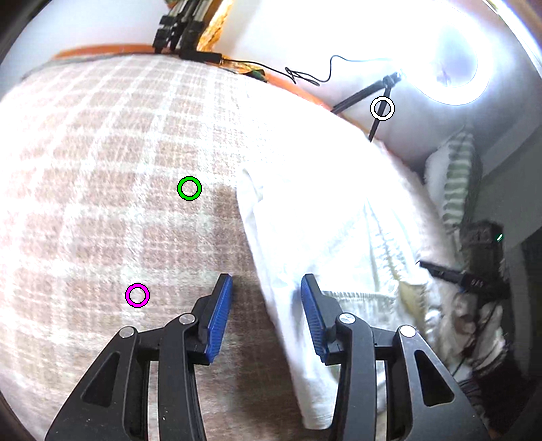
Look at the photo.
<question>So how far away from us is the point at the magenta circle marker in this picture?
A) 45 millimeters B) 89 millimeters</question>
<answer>B) 89 millimeters</answer>
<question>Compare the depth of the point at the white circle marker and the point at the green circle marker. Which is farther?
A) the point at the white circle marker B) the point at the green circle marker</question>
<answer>A) the point at the white circle marker</answer>
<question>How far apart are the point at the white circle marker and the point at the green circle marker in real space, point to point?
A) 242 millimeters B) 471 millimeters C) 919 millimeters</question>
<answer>B) 471 millimeters</answer>
